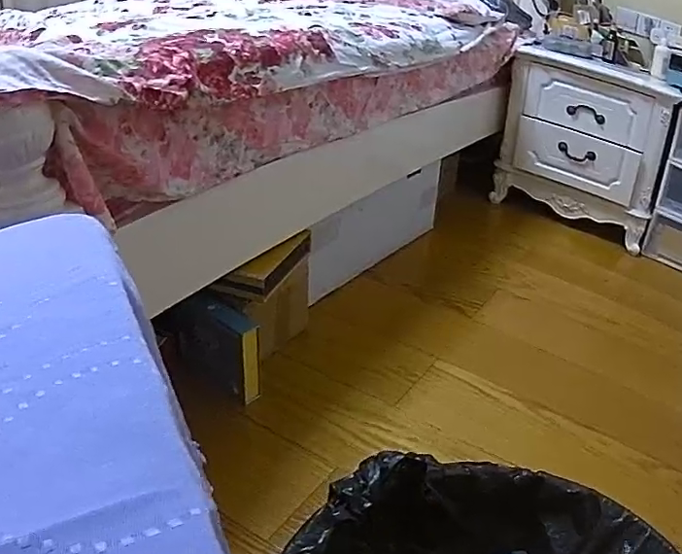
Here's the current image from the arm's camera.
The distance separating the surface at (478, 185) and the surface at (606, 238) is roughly 0.48 meters.
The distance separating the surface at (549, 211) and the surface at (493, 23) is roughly 0.68 meters.
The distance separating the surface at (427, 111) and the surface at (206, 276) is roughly 0.76 meters.
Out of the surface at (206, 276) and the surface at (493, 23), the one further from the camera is the surface at (493, 23).
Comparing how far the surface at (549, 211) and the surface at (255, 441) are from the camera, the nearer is the surface at (255, 441).
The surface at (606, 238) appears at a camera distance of 1.86 meters.
